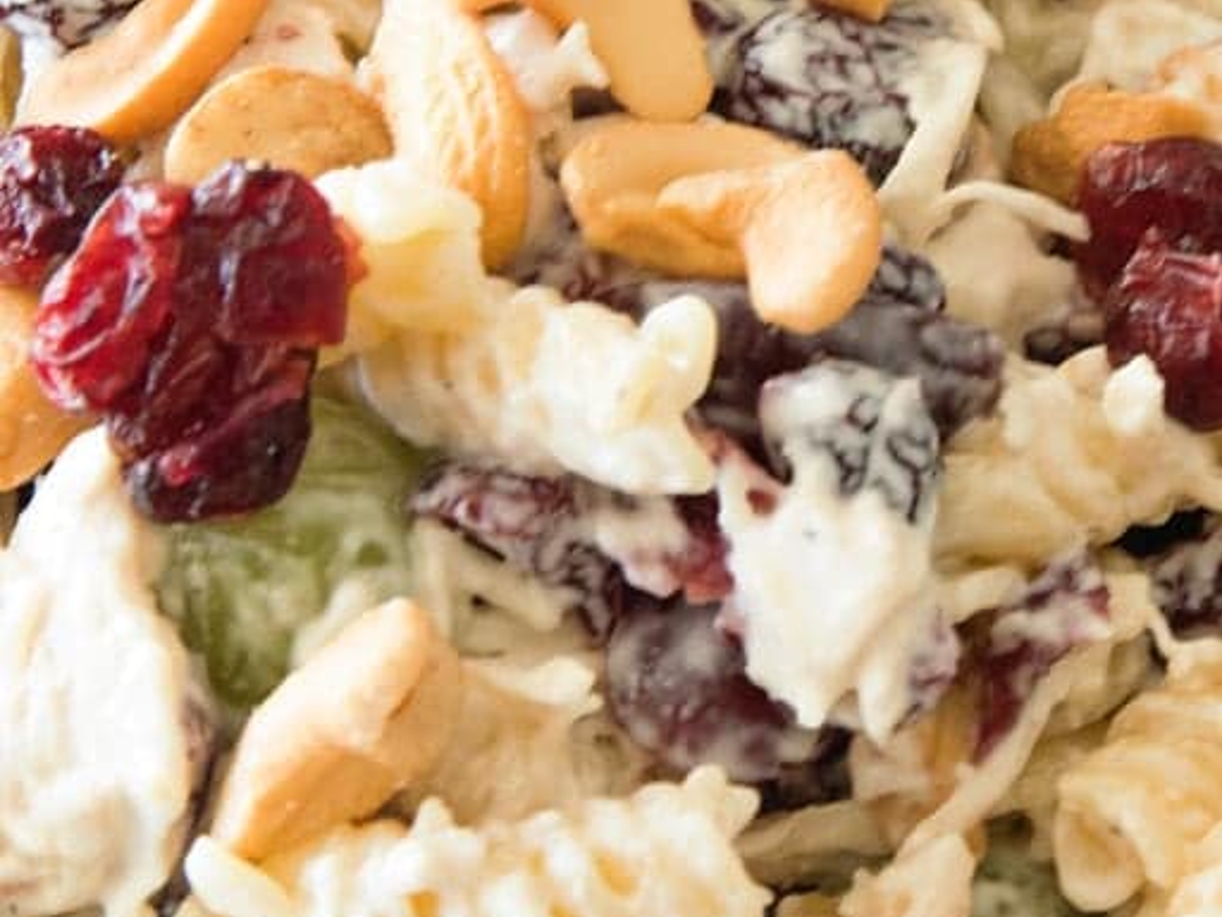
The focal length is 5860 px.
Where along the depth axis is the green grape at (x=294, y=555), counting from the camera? Looks like 0.322 meters.
